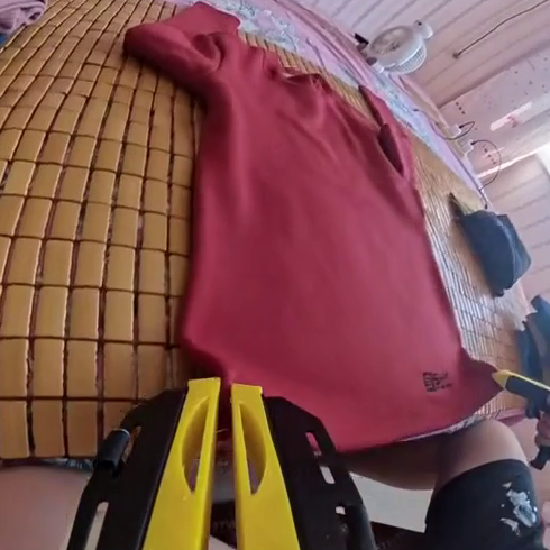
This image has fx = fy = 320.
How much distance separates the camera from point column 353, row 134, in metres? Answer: ~0.50 metres
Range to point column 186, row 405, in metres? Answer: ~0.09 metres
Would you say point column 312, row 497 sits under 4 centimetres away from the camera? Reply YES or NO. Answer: NO
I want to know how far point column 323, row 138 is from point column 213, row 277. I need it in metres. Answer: ~0.30 metres
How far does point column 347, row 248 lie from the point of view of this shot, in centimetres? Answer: ~34 centimetres
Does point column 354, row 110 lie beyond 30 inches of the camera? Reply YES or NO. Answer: NO
